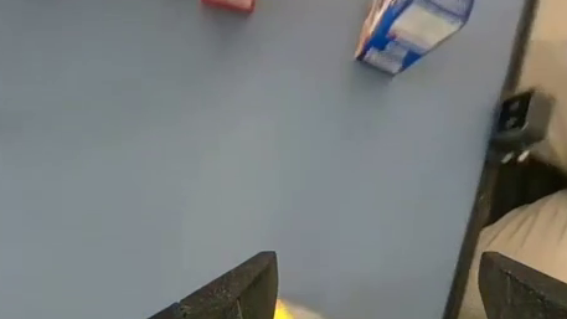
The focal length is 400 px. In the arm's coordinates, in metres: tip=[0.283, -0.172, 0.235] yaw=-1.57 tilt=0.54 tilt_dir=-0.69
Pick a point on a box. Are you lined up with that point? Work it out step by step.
Box: pixel (423, 0)
Where the gripper would land: (252, 237)
Gap right in the image ≈ 0.090 m
Gap up in the image ≈ 0.156 m
Image right, in the arm's axes = (cos(yaw), sin(yaw)) = (cos(-1.57), sin(-1.57)) = (0.001, -1.000)
Image up, in the arm's axes = (-sin(yaw), cos(yaw)) = (1.000, 0.001)
Move = gap right × image right + gap up × image up = 0.090 × (0.001, -1.000) + 0.156 × (1.000, 0.001) = (0.156, -0.090) m
Target = tip + move = (0.283, -0.172) + (0.156, -0.090) = (0.439, -0.262) m
Distance to move = √(0.156² + (-0.090)²) = 0.180 m
Lined up (within 0.02 m)? 0.180 ≥ 0.02, so no
